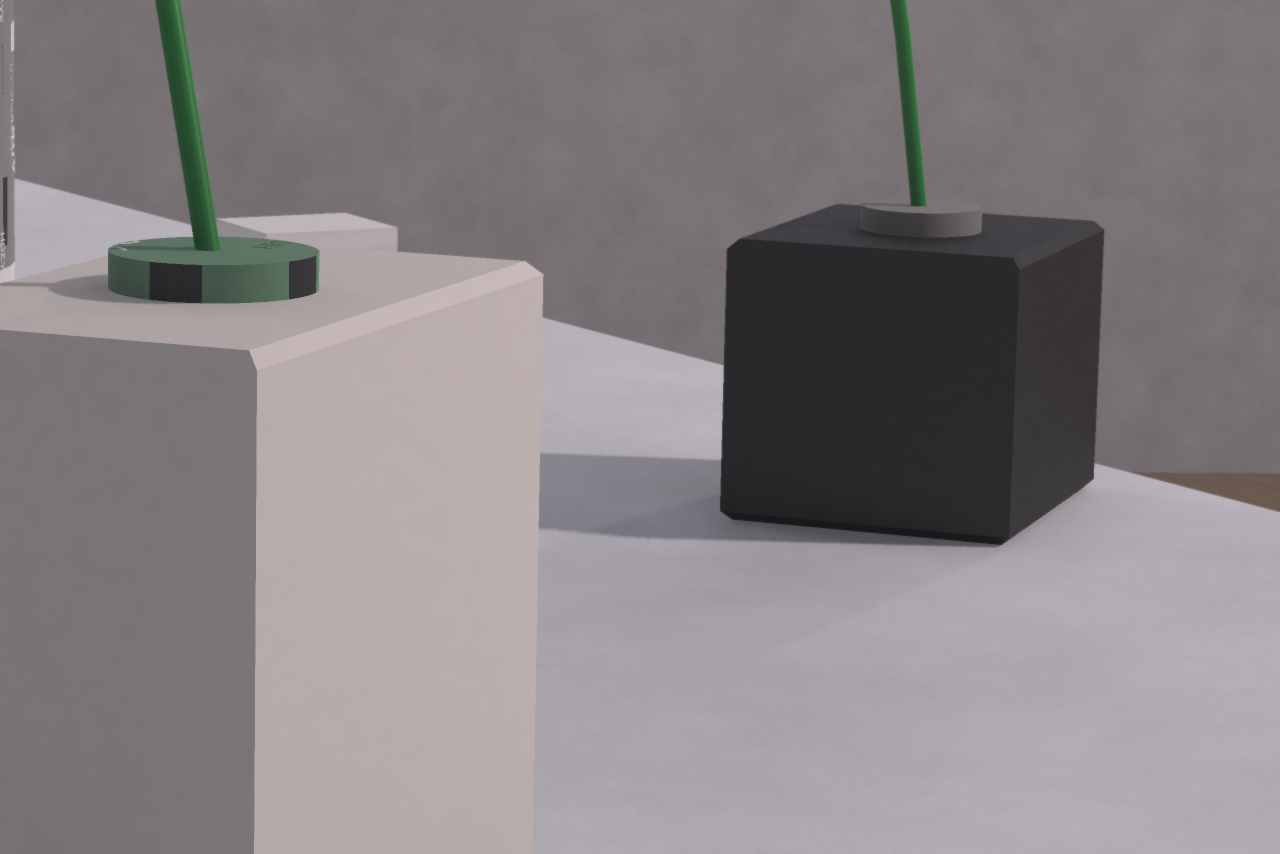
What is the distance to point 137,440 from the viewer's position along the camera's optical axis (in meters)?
0.494

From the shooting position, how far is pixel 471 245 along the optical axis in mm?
4480

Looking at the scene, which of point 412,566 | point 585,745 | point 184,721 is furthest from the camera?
point 585,745

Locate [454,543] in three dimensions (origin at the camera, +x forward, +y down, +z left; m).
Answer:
(0.550, 0.016, 0.025)

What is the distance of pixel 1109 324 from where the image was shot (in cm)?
455.9

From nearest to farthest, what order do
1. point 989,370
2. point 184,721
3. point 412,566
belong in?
point 184,721 < point 412,566 < point 989,370

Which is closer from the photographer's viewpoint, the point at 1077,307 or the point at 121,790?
the point at 121,790

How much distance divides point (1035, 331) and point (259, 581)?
36.2 centimetres

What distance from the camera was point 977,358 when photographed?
819 mm

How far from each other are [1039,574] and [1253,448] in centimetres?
385.1

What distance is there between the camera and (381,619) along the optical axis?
0.529m

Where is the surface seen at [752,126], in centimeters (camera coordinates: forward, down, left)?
(448.4, -33.1, -12.4)

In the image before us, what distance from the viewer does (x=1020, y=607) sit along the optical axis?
76.9cm

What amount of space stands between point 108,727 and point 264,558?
0.030m

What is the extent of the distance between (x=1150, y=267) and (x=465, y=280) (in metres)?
4.047

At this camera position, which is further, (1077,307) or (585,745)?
(1077,307)

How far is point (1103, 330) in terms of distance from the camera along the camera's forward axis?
14.960 ft

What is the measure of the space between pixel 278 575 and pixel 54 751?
0.037 metres

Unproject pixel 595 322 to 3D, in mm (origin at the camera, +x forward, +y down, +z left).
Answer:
(4507, -116, 49)

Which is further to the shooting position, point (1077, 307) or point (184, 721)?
point (1077, 307)

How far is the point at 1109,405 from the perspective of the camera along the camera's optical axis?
4.576m

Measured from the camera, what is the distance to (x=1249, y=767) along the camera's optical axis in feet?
2.153

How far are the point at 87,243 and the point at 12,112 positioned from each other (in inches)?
13.33
